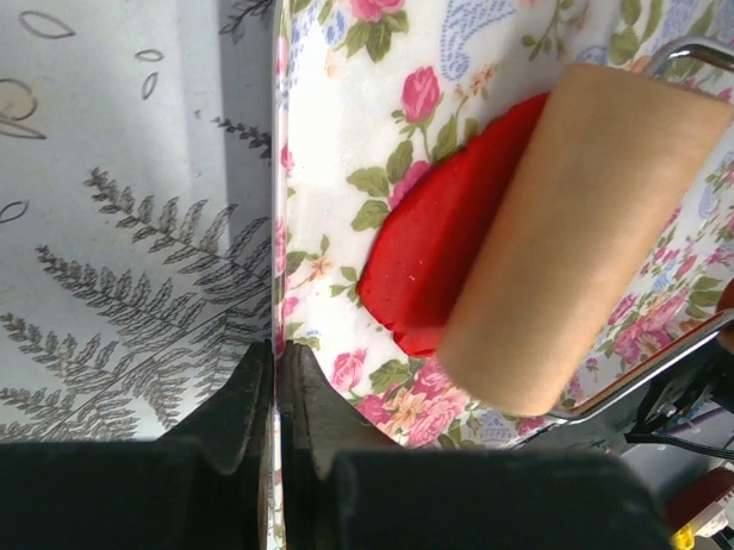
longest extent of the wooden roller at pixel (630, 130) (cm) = 9.2
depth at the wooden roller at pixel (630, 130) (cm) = 11.7
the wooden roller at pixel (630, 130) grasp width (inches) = 1.5
